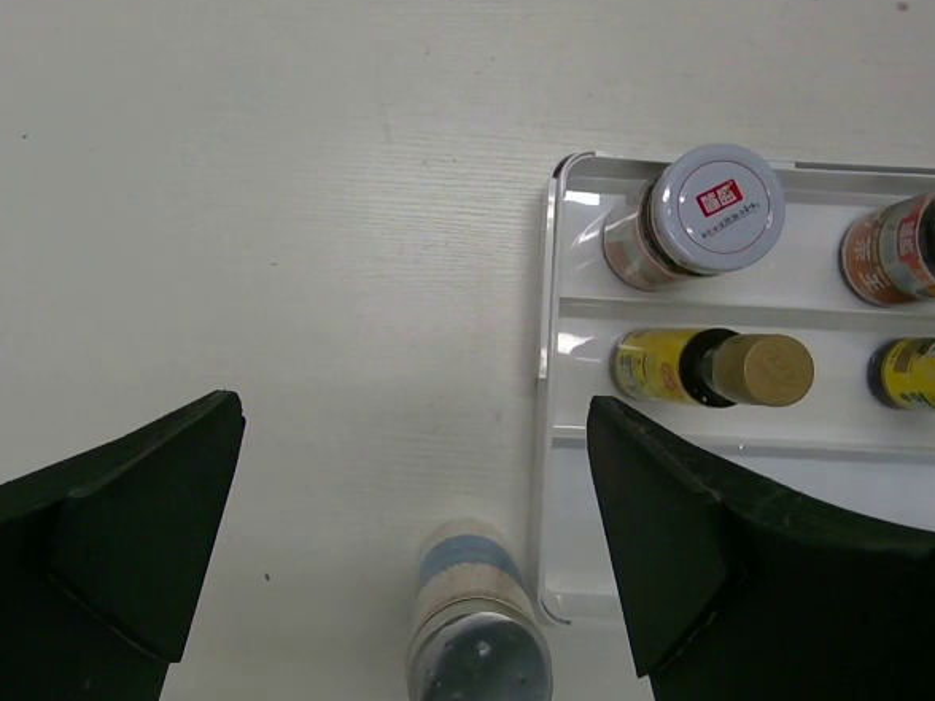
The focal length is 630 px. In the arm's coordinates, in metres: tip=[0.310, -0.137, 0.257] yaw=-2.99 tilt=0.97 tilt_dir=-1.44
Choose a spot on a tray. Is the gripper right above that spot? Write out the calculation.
Tray: at (878, 460)
Going straight down, the gripper lands at: (416, 397)
Offset right in the picture ~ 0.288 m
Offset up in the picture ~ -0.039 m
Picture right, in the arm's axes = (cos(yaw), sin(yaw)) = (cos(-2.99), sin(-2.99)) = (-0.989, -0.151)
Picture up, in the arm's axes = (-sin(yaw), cos(yaw)) = (0.151, -0.989)
Move = offset right * picture right + offset up * picture up = 0.288 * (-0.989, -0.151) + (-0.039) * (0.151, -0.989) = (-0.291, -0.005) m
Goal = tip + move = (0.310, -0.137) + (-0.291, -0.005) = (0.019, -0.142) m
Length of the move = sqrt((-0.291)**2 + (-0.005)**2) = 0.291 m
Lined up (within 0.02 m)? 0.291 >= 0.02, so no
